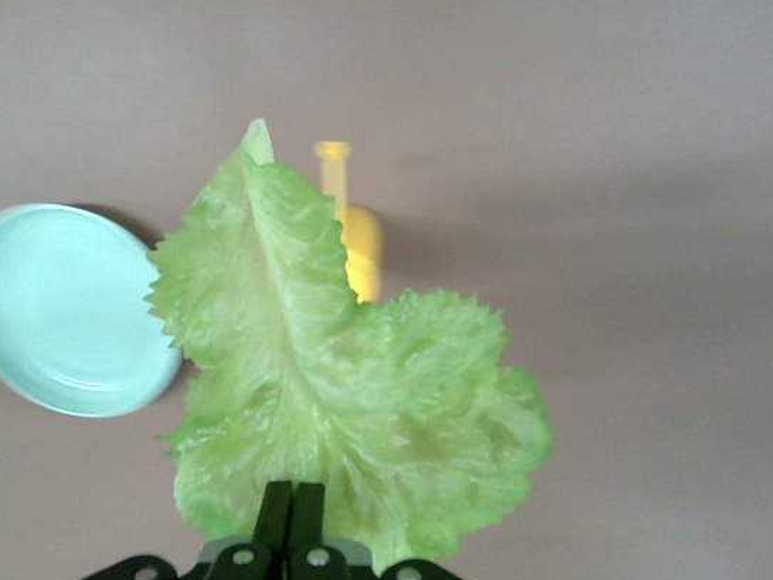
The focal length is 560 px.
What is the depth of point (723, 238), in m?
0.426
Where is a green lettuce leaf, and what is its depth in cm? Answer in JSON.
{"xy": [390, 404], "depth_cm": 16.2}
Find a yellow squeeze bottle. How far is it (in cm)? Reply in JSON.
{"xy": [361, 225], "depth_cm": 39.4}
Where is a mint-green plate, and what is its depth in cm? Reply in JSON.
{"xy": [52, 277], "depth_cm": 48.9}
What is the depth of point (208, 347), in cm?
17.0
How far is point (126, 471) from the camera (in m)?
0.567
